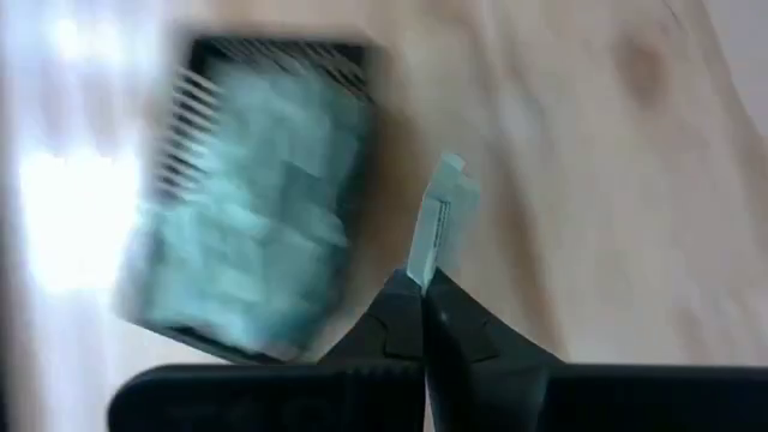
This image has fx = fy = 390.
Judged by distance to the camera, the sachet near (423, 267) versus the basket near (259, 216) is closer.
The gripper lines up with the basket near (259, 216) by moving to the left.
The basket near (259, 216), when compared with the sachet near (423, 267) in the photo, sits on the left.
